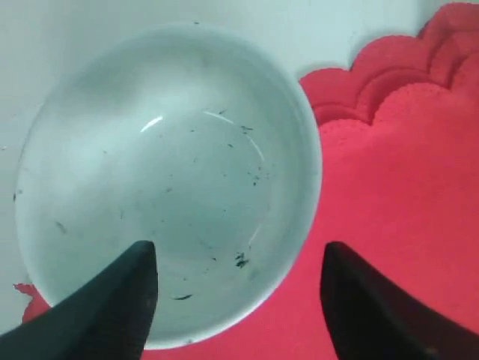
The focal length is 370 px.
Please give the horizontal and the vertical move that line up the jaws with the bowl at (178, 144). Report lengths in millimetres. Format: JSON Use signs: + is right and down.
Answer: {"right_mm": -32, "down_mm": -16}
